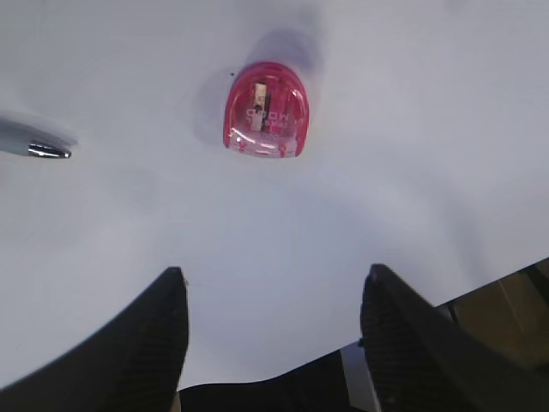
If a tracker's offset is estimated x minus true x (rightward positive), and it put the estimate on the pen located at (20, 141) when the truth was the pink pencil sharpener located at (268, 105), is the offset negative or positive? negative
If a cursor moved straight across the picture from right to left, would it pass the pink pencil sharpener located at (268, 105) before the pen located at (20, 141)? yes
